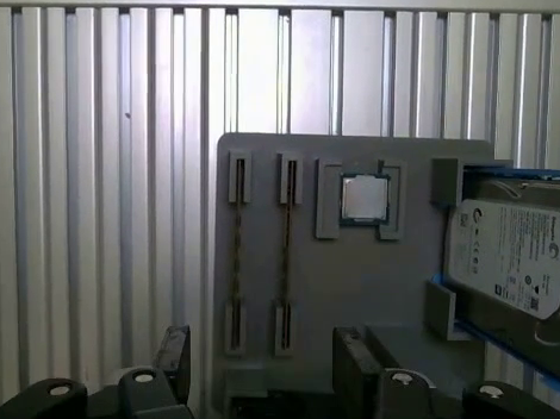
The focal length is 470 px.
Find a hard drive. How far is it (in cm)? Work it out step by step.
Location: (528, 238)
Endpoints: (526, 179), (526, 360)
Size in the image = 360 - 179 = 181 px
Actual size ~ 10.1 cm
Distance = focal length * actual size / size in the image = 470 * 10.1 / 181 = 26.2 cm
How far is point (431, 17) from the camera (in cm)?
34.8
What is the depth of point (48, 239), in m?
0.36
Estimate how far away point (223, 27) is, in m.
0.35
